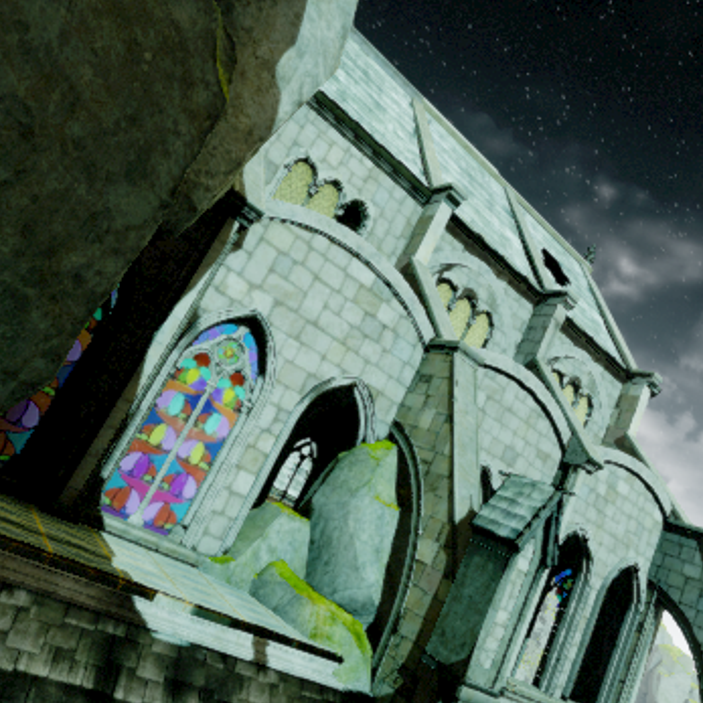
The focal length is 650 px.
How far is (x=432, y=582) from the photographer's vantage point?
11.8 metres

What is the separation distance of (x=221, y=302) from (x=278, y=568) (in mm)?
5238

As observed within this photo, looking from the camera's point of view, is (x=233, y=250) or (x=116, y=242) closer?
(x=116, y=242)

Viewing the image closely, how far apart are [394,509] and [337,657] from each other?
3036mm

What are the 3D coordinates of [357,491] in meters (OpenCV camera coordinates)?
(0.15, 2.82, 13.41)

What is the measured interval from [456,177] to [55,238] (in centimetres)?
1973

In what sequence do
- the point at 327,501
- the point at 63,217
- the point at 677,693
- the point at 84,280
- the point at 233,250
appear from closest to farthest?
the point at 63,217 → the point at 84,280 → the point at 233,250 → the point at 327,501 → the point at 677,693

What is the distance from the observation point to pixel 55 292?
5.33m

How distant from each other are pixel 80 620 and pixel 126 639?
0.71m

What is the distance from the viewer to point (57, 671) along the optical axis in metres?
8.35

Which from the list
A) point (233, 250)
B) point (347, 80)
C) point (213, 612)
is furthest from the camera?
point (347, 80)

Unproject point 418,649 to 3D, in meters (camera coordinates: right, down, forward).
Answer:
(1.16, 5.04, 11.29)

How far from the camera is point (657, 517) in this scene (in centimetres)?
2097

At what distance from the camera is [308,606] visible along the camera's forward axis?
11.8 metres

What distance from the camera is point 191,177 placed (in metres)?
8.00

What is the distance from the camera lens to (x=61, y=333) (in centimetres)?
553

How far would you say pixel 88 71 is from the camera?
481 centimetres

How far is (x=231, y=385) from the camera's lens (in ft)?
98.4

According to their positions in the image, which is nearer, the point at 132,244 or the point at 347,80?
the point at 132,244

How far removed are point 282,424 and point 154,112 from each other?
8.82 meters

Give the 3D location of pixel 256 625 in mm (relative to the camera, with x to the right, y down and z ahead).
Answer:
(-1483, 4296, 10547)

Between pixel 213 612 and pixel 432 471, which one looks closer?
pixel 213 612

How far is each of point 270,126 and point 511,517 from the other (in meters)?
7.37
